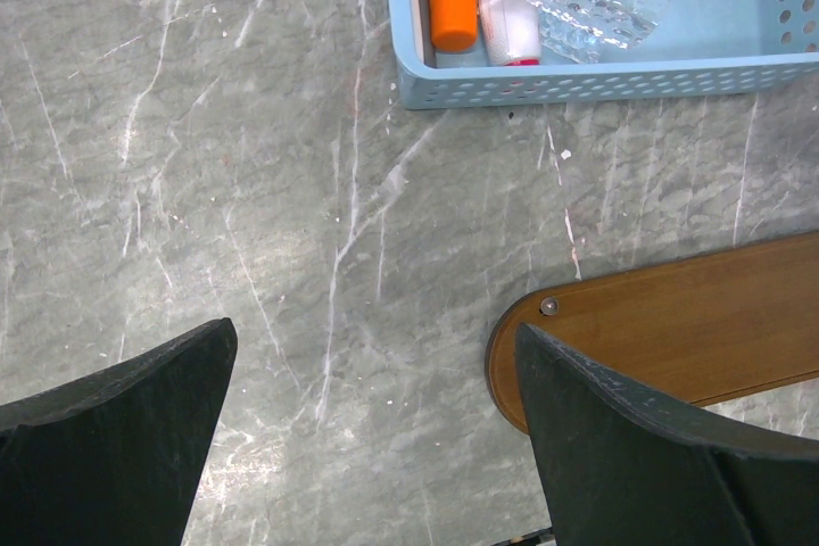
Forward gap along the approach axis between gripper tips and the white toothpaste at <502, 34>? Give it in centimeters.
Around 22.6 cm
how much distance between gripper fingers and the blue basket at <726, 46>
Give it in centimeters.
Around 36.8 cm
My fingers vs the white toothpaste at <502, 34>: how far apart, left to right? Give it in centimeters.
7.2 cm right
